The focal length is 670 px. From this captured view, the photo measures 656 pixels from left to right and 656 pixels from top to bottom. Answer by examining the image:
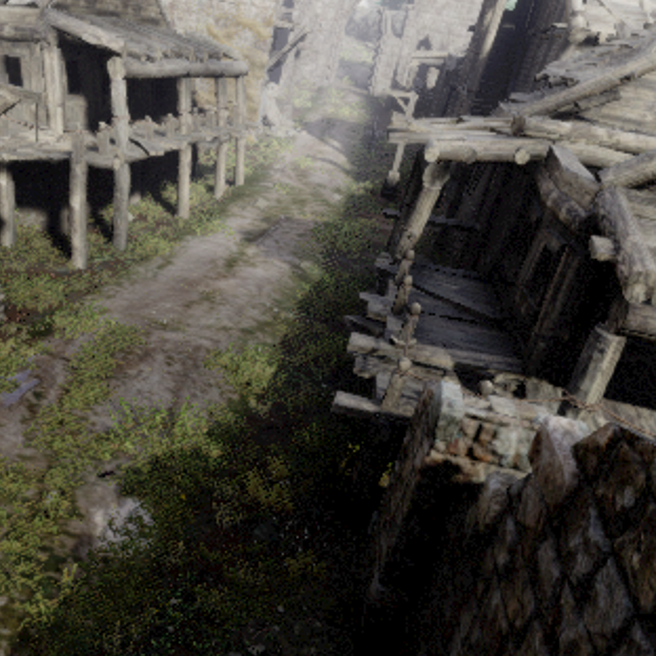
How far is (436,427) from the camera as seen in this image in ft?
20.8

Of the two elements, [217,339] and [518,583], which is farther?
[217,339]

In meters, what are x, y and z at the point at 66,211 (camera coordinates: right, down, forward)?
(-7.88, -3.45, 19.54)

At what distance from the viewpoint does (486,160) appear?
15026 millimetres

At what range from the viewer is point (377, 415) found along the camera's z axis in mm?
9418

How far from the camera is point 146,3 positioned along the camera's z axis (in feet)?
77.4

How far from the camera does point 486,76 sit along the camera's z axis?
35307 millimetres

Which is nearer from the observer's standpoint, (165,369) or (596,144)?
(165,369)

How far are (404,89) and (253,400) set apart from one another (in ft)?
138

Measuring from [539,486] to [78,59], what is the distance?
19.5 metres

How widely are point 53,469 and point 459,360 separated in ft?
21.8

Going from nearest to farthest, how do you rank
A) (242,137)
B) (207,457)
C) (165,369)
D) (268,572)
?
(268,572), (207,457), (165,369), (242,137)

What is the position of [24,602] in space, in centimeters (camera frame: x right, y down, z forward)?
(-346, 311, 714)

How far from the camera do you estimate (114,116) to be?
18.3 meters

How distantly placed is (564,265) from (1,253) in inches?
534

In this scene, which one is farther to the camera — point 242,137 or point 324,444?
point 242,137

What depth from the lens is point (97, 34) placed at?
1778cm

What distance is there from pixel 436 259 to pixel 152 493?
17249mm

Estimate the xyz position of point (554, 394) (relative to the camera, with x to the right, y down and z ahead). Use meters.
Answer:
(3.52, 1.09, 11.10)

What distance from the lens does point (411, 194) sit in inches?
696

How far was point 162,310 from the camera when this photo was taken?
15.5 m

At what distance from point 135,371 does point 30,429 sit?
2.79 m

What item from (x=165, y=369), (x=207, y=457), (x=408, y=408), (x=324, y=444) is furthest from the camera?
(x=165, y=369)
